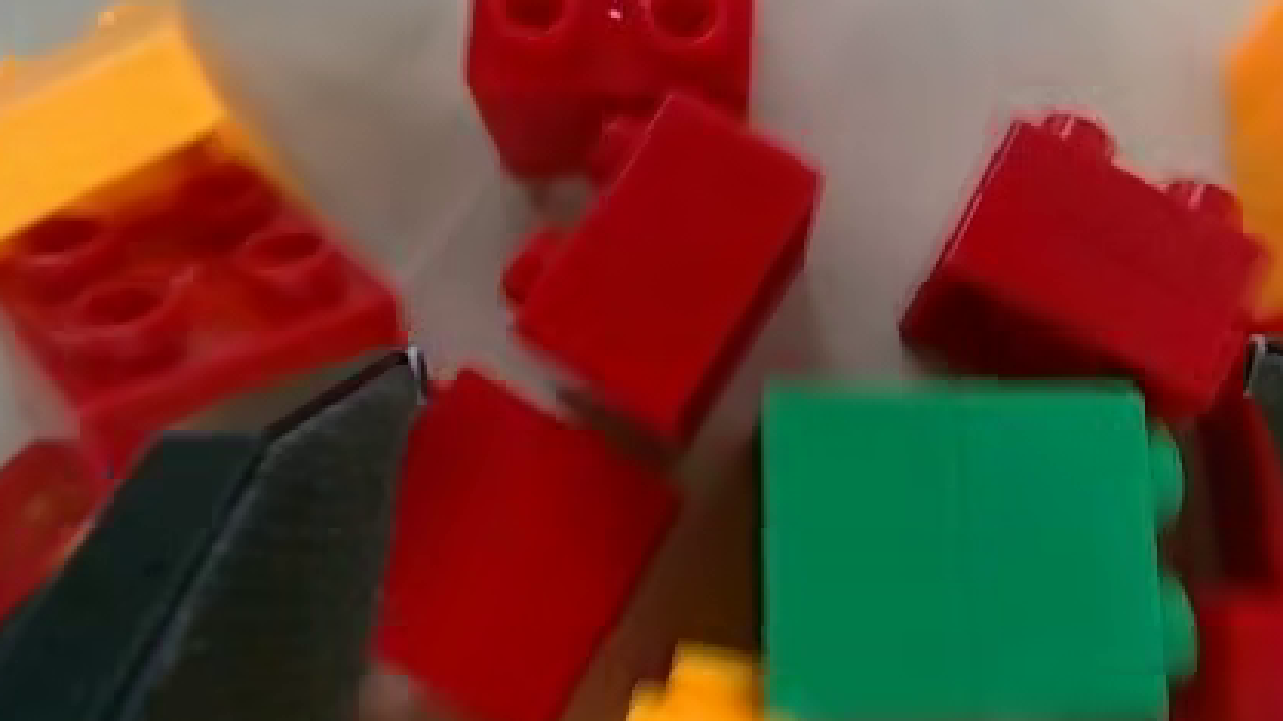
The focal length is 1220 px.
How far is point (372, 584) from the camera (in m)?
0.091
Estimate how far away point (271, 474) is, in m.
0.074
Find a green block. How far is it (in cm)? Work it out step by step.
Position in the image: (968, 556)
Opposite edges: (758, 559), (1157, 553)
Size in pixels = √((1157 − 758)² + (559 − 553)²) = 399 px
Actual size ≈ 3.6 cm
Depth = focal length × actual size / size in pixels = 1220 × 3.6 / 399 = 11.0 cm
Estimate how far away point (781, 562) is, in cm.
10.9
